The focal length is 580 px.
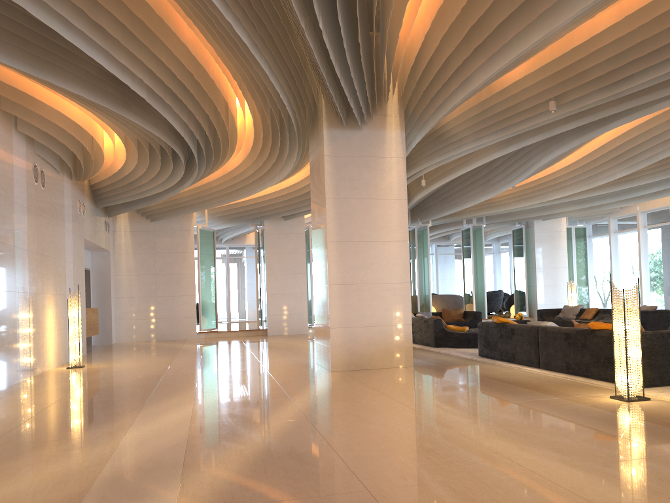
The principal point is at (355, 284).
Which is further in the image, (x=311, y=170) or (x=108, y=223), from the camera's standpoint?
(x=108, y=223)

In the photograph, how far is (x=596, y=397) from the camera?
5.66 m

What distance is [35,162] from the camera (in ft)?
30.9

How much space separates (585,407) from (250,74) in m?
5.37

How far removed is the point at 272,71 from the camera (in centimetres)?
655

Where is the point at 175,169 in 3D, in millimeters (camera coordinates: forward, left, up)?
(11801, 3662, 2351)

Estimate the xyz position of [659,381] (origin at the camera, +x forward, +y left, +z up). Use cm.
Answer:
(600, -315, -100)

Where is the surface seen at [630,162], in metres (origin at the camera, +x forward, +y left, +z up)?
(11.94, -5.67, 2.51)

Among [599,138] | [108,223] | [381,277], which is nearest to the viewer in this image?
[381,277]

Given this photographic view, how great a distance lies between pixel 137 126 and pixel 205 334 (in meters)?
10.1

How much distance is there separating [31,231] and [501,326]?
24.5 ft

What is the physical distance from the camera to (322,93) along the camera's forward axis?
813cm

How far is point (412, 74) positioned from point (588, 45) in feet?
7.25

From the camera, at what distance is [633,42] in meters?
6.45

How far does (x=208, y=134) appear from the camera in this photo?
9.11 m

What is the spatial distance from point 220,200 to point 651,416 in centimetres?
1171

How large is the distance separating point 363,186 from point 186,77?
2.81m

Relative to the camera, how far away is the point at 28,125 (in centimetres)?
877

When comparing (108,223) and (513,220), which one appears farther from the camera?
(513,220)

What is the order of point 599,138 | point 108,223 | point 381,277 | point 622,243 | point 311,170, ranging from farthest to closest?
1. point 622,243
2. point 108,223
3. point 599,138
4. point 311,170
5. point 381,277

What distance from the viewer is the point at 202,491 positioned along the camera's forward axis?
3216 mm

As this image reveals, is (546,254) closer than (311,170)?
No

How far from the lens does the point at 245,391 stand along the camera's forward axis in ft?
22.3
